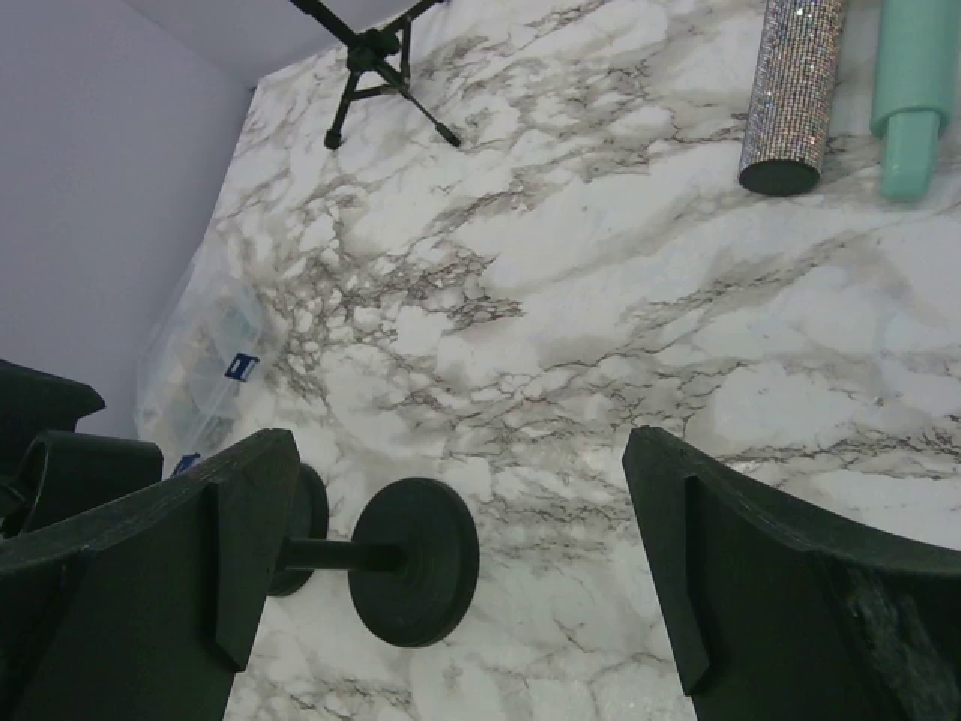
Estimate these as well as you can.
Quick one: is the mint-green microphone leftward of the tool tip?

nope

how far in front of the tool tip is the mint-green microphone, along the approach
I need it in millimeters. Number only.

189

